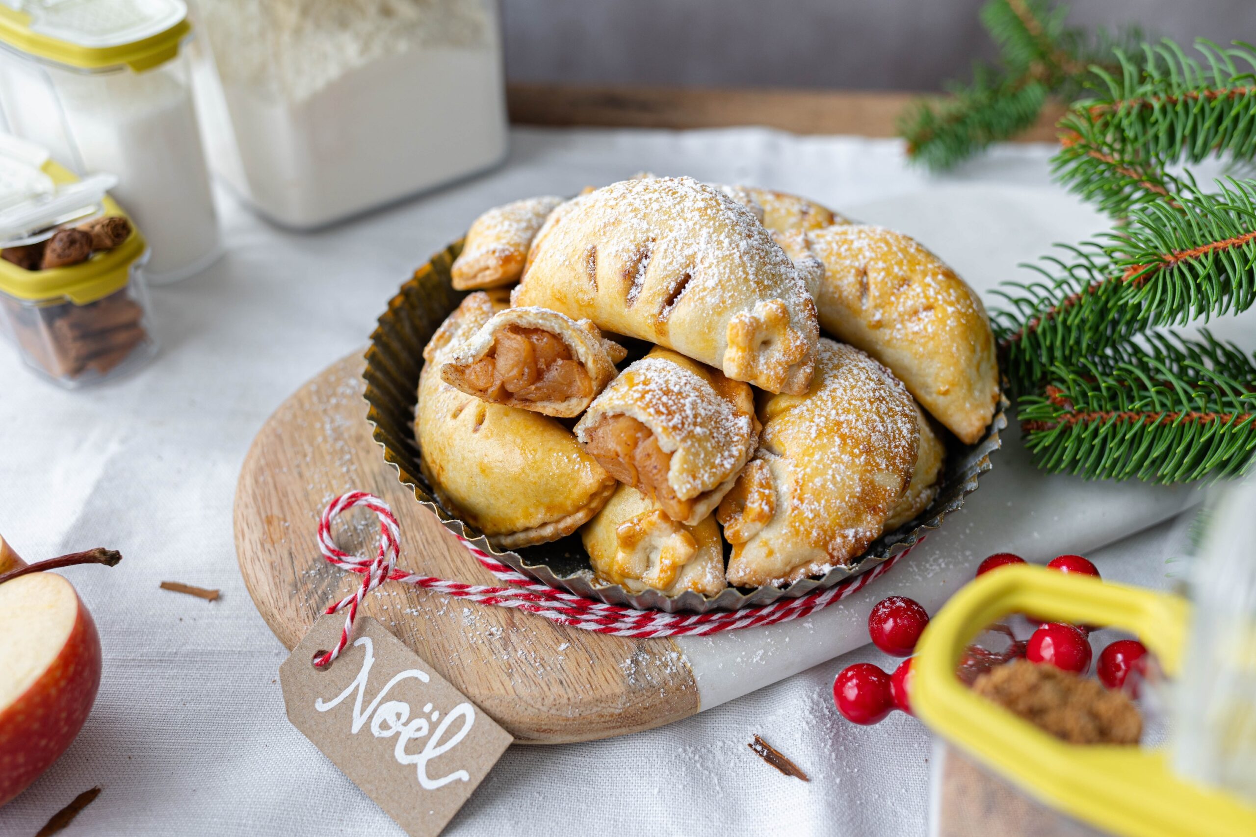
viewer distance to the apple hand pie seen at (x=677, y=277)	444 millimeters
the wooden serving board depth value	470 millimeters
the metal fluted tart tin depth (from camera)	496 millimeters
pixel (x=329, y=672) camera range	453 millimeters
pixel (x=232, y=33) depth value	659 millimeters
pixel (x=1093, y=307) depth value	505 millimeters
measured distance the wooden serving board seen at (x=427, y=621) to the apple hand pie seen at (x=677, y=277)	149 millimeters
